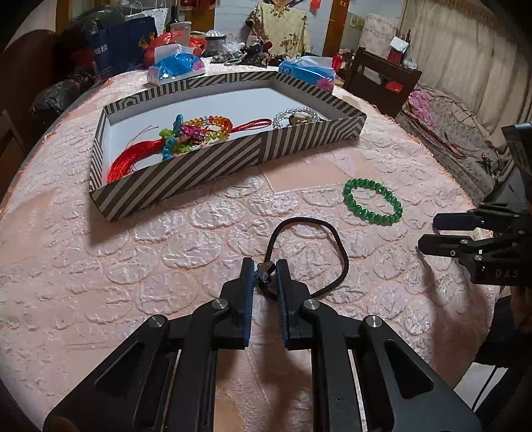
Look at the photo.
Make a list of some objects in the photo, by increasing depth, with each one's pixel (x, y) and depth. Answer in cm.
1. striped cardboard box: [144, 187]; 13.3 cm
2. red tassel: [122, 166]; 16.5 cm
3. green bead bracelet: [352, 205]; 17.0 cm
4. blue tissue pack: [318, 72]; 36.6 cm
5. blue tissue pack: [180, 66]; 36.7 cm
6. dark wooden chair: [389, 103]; 64.9 cm
7. red plastic bag: [336, 62]; 242.9 cm

